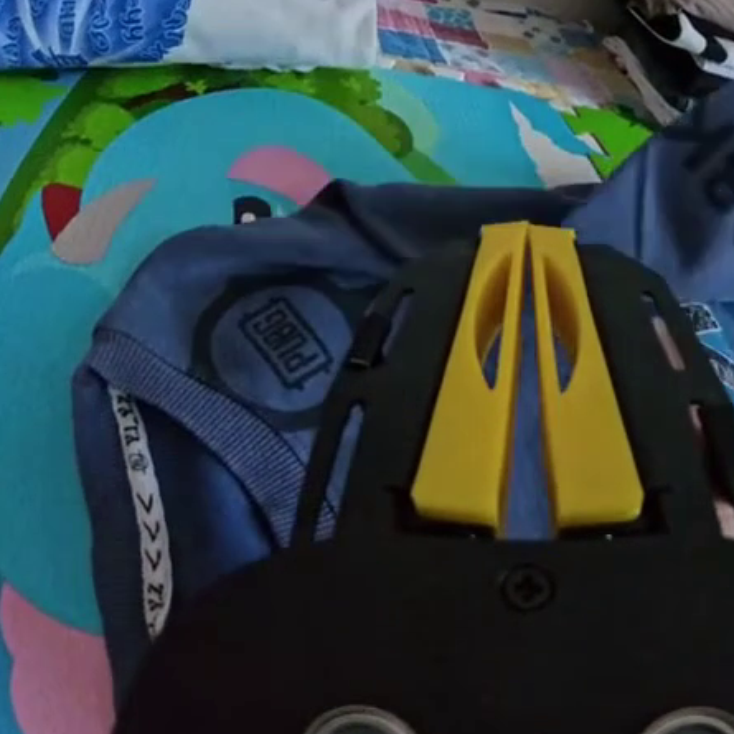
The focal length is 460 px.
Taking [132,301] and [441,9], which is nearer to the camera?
[132,301]

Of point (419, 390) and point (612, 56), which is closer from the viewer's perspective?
point (419, 390)

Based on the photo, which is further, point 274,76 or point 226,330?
point 274,76

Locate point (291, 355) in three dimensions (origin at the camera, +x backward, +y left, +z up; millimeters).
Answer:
(-241, 38, 5)

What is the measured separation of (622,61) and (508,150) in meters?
0.436

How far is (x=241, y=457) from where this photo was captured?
0.694 ft

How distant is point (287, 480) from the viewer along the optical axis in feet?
0.694

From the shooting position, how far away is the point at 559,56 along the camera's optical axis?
53.3 cm

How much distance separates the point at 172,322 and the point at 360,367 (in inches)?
7.00

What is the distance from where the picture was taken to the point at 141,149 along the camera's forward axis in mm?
301

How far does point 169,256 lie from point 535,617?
254 millimetres

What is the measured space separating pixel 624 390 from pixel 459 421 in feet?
0.094

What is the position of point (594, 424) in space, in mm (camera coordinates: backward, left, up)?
(-70, -35, -11)

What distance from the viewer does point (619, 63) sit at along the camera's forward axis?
1.831 ft

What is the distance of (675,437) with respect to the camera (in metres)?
0.064

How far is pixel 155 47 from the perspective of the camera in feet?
1.002

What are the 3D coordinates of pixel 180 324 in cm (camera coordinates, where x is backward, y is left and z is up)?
(-23.9, 9.6, 1.6)

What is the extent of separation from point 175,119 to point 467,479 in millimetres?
356

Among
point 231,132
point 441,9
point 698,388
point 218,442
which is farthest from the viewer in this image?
point 441,9

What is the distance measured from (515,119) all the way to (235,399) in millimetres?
372

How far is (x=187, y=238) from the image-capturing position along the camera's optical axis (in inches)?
10.20

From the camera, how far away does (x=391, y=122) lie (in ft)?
1.184

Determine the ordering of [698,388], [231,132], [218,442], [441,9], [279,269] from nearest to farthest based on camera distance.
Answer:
[698,388] → [218,442] → [279,269] → [231,132] → [441,9]
